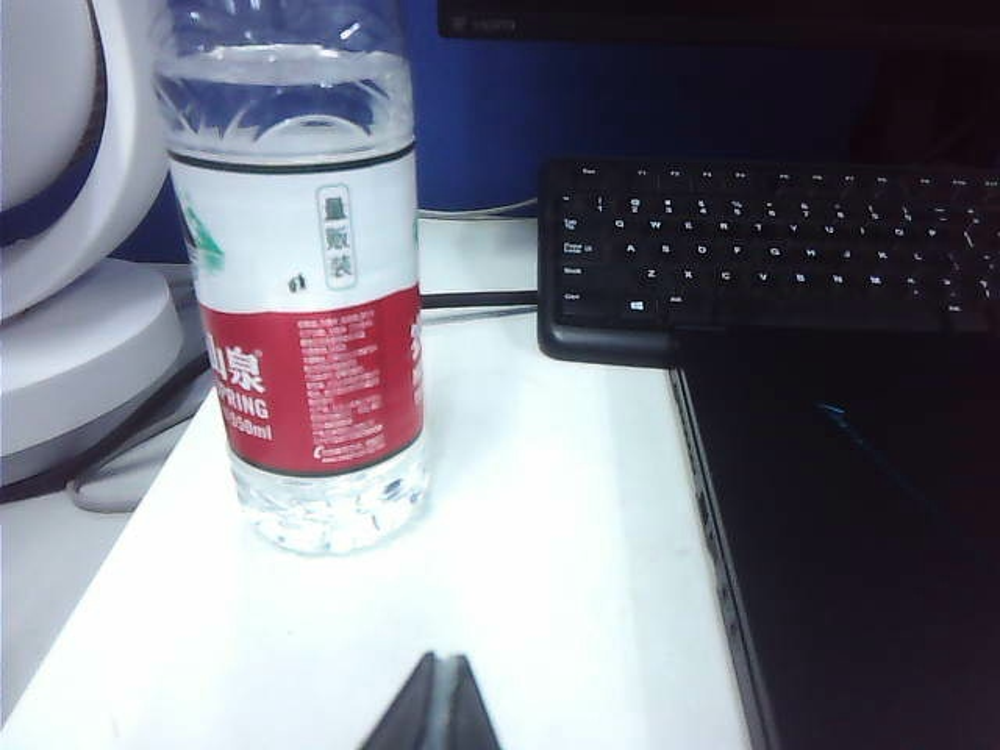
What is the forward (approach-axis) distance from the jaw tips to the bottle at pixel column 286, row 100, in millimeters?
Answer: 107mm.
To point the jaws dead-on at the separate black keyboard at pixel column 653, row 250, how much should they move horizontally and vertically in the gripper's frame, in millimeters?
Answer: 80mm right and 43mm down.
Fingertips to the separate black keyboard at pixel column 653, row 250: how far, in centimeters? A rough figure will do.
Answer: 31cm.
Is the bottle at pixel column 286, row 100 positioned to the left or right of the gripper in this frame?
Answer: Left.
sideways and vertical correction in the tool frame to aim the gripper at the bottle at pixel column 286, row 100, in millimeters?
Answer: 43mm left and 56mm up.
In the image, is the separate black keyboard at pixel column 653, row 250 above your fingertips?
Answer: Yes.
